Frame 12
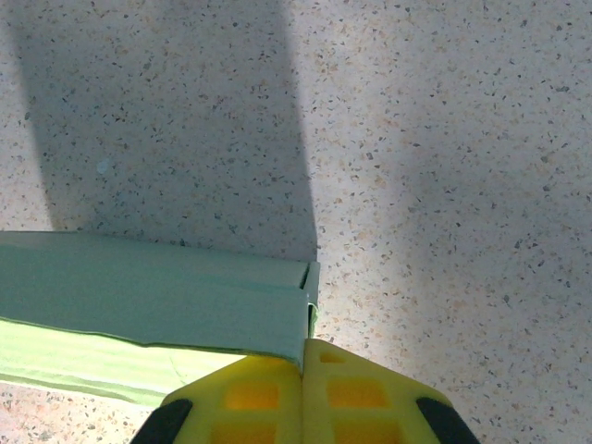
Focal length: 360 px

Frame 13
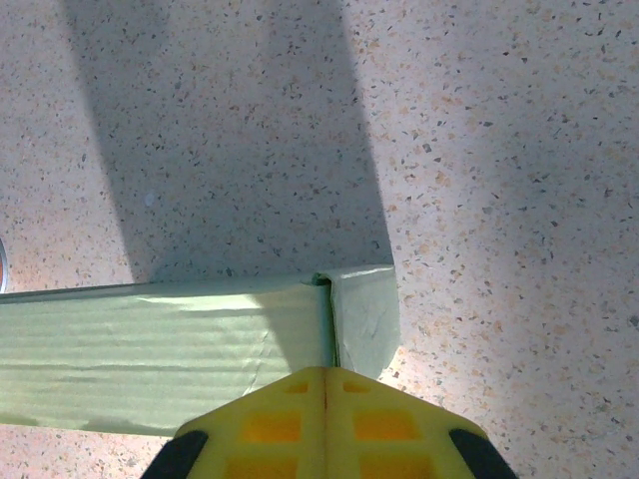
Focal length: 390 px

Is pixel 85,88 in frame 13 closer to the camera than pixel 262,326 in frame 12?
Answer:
No
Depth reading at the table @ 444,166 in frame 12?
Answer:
212mm
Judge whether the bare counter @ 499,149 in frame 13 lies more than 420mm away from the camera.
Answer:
No
